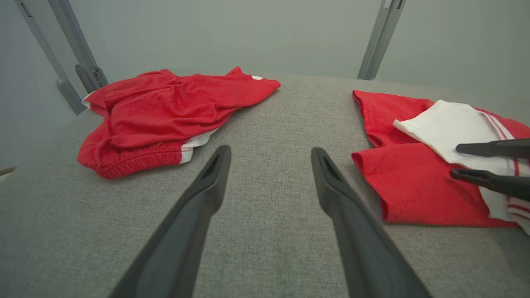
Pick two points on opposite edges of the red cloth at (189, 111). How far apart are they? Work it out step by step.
True span ≈ 23.5 cm
Endpoints: (90, 134), (270, 94)
Span in pixels = √((270 - 90)² + (134 - 94)²) = 184 px
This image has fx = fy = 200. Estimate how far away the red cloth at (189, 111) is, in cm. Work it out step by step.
Distance from the camera = focal length · true span / span in pixels = 200 · 23.5 / 184 = 25.5 cm
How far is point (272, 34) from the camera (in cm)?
57.6
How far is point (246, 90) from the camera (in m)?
0.302
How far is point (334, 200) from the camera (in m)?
0.079
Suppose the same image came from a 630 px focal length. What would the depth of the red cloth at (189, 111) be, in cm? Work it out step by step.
Distance from the camera = focal length · true span / span in pixels = 630 · 23.5 / 184 = 80.5 cm
